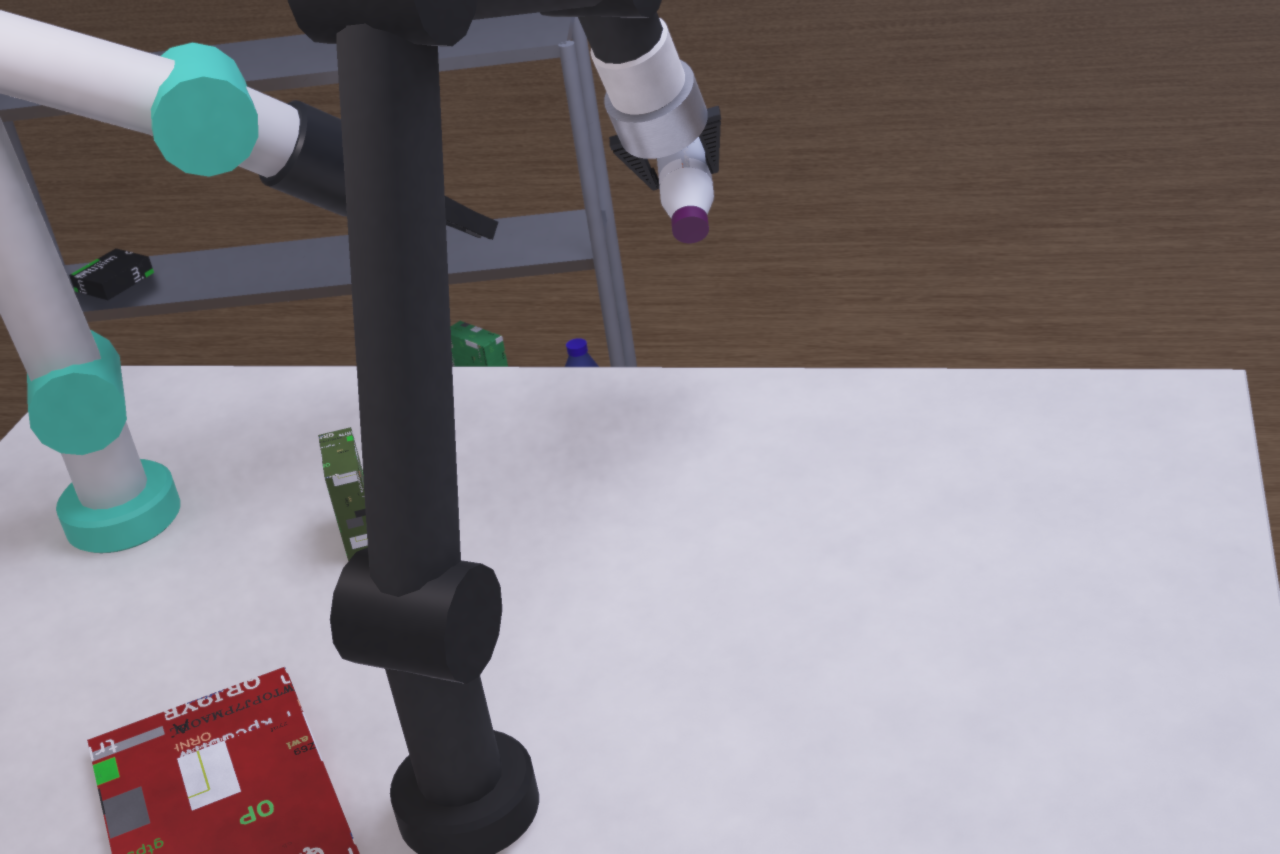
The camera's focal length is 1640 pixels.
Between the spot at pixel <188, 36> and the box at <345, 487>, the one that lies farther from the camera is the spot at pixel <188, 36>.
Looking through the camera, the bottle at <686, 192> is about 1.33 m away.
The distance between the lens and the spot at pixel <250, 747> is 1.19 m.
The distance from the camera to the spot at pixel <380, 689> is 1.24 m.
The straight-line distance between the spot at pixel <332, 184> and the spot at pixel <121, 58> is 0.19 m.
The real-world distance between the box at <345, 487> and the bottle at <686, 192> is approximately 0.37 m.
